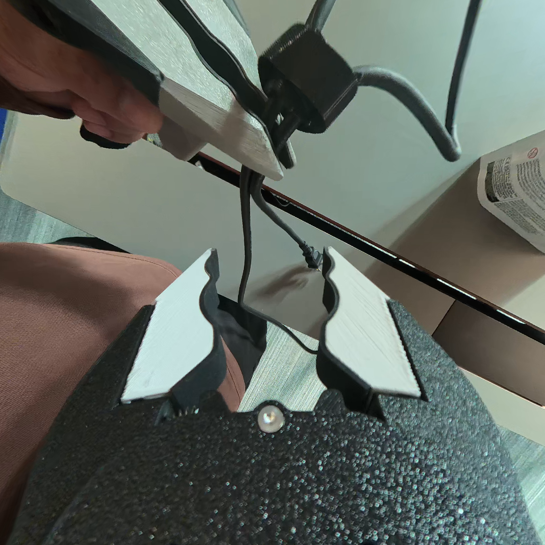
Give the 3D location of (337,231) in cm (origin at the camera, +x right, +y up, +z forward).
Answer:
(10.0, 6.4, 35.4)

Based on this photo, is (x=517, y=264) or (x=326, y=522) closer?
(x=326, y=522)

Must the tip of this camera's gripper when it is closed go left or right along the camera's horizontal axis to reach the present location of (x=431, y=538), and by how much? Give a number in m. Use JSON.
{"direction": "right", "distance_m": 0.026}

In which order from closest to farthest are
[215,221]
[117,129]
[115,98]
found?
[115,98]
[117,129]
[215,221]

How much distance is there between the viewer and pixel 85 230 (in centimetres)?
34.0

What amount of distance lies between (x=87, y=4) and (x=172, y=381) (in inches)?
5.00

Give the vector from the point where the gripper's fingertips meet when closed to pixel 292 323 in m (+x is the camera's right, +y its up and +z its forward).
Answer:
(0.033, -0.096, 0.214)

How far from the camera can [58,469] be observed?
47 mm

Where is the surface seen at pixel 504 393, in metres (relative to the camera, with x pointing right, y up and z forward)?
(0.395, -0.206, 0.390)

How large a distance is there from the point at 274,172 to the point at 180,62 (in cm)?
5.8

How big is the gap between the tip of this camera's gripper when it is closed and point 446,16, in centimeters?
41.1

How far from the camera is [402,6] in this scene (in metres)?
0.291

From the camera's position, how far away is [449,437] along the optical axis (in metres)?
0.052

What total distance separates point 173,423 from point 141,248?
0.350 m

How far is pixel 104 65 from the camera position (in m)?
0.099

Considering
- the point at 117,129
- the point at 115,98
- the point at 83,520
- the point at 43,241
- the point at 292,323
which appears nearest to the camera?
the point at 83,520

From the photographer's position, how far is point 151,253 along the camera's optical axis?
0.346 meters

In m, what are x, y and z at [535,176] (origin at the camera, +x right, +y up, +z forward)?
(0.294, 0.107, 0.256)

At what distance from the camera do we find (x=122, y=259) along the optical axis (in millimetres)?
248

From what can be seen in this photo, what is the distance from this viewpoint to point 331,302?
10.6cm

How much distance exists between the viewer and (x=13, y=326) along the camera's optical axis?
0.129 metres

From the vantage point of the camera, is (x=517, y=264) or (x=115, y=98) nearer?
(x=115, y=98)

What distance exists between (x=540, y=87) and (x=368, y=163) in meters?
0.244

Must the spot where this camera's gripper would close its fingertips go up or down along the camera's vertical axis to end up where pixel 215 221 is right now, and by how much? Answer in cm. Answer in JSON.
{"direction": "up", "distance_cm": 6.1}

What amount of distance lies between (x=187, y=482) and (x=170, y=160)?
1.207 feet

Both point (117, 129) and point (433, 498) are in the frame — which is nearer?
point (433, 498)

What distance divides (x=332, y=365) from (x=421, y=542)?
37 mm
